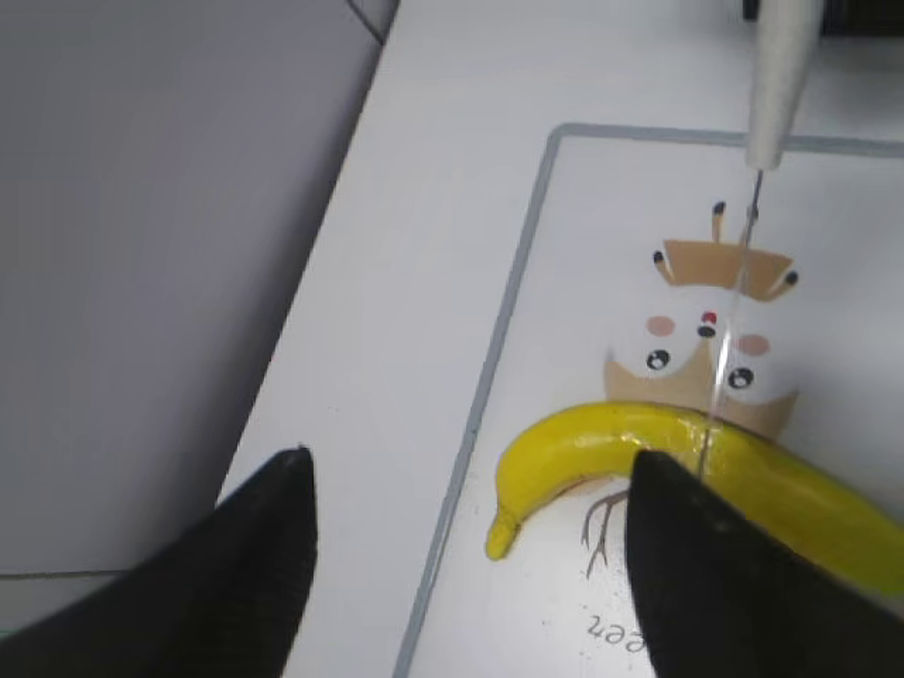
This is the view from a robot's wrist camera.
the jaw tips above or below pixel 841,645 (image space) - Above.
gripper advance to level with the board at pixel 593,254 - 0.257 meters.
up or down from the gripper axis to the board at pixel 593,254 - Down.
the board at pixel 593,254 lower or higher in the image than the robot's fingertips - Higher.
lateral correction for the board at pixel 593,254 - Right 0.070 meters.
